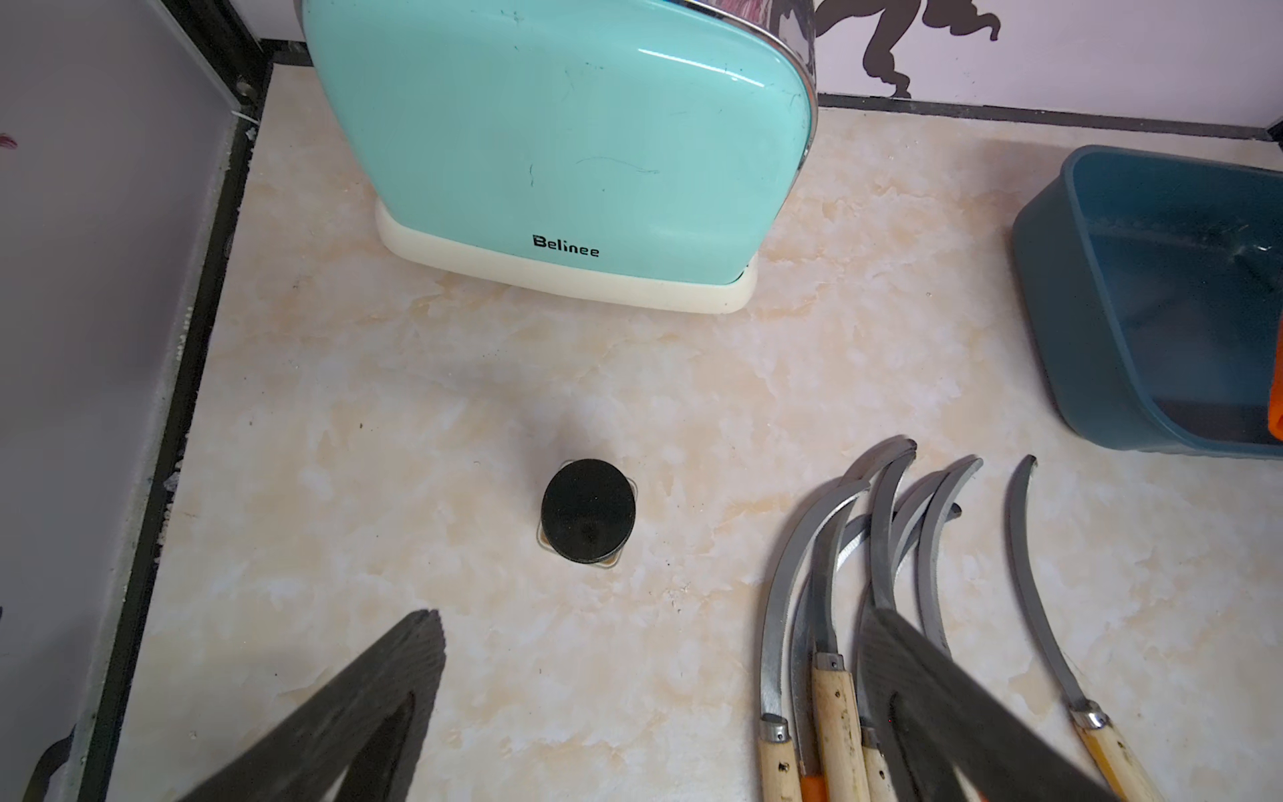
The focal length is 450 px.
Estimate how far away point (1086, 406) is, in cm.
35.3
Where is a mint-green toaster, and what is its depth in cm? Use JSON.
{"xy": [581, 143], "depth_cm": 21.4}
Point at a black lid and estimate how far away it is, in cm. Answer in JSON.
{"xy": [590, 505], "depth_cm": 19.8}
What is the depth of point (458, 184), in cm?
24.7
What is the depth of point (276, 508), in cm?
26.9
